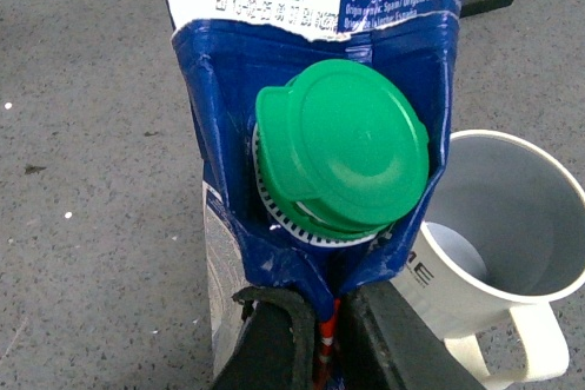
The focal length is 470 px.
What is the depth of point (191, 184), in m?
0.31
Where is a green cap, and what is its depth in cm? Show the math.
Location: (345, 151)
Opposite edges: (258, 192), (417, 115)
Span in pixels = √((417 − 258)² + (192 − 115)²) = 177 px
True span ≈ 3.1 cm
Distance = focal length × true span / span in pixels = 470 × 3.1 / 177 = 8.2 cm
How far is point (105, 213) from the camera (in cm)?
29.4
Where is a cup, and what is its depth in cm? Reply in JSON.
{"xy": [511, 218], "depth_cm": 24.6}
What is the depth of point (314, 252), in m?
0.08
